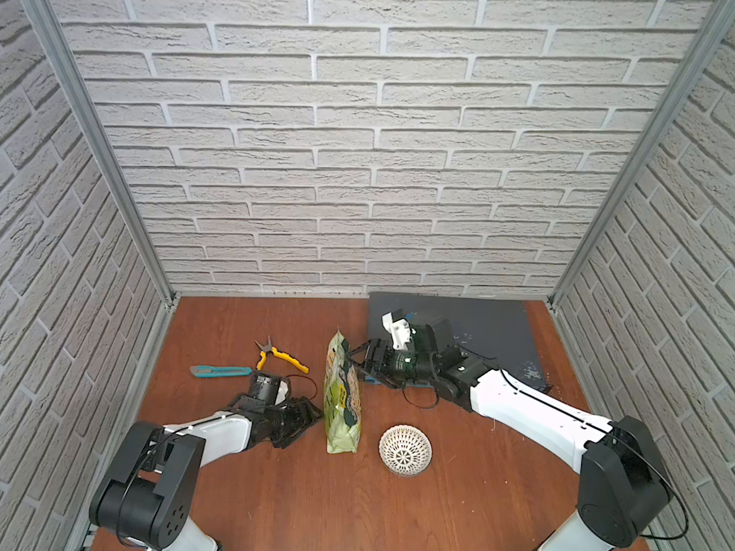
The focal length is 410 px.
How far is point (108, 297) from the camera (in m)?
0.96
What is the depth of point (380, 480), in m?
0.89
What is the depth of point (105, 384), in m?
0.96
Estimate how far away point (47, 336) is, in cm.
75.9
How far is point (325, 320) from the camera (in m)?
1.18
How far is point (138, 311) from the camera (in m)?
1.11
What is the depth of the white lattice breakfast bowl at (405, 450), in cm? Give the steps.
Edges: (387, 432), (423, 469)
Actual size ≈ 10.9 cm
Apparent size = √((423 - 387)² + (469 - 432)²) = 52 px
Distance = focal length × actual size / apparent size = 410 × 10.9 / 52 = 85.9 cm
